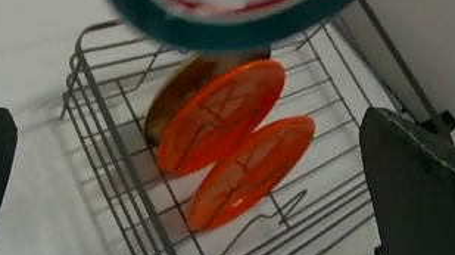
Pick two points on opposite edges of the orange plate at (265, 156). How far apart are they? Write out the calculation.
Real size ≈ 14.6 cm
Edge pixels: (189, 228), (309, 116)
Apparent size = sqrt((309 - 189)^2 + (228 - 116)^2) = 164 px
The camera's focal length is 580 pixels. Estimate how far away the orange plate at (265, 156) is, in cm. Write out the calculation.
Depth = focal length * real size / apparent size = 580 * 14.6 / 164 = 51.6 cm
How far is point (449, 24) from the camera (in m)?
0.815
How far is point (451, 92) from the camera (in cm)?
85.8
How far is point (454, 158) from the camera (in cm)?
10.4
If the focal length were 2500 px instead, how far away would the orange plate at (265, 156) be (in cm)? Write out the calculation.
Depth = focal length * real size / apparent size = 2500 * 14.6 / 164 = 222.6 cm
